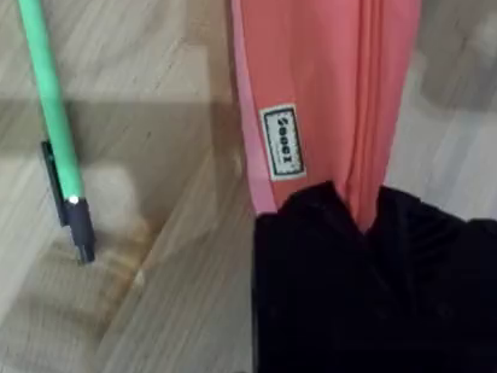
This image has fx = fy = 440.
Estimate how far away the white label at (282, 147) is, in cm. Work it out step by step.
Real size ≈ 3.6 cm
Endpoints: (276, 107), (288, 178)
Apparent size = √((288 − 276)² + (178 − 107)²) = 72 px
Depth = focal length × real size ÷ apparent size = 440 × 3.6 ÷ 72 = 22.0 cm
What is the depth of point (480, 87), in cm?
30.6
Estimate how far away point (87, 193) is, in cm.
22.7
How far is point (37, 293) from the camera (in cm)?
22.0
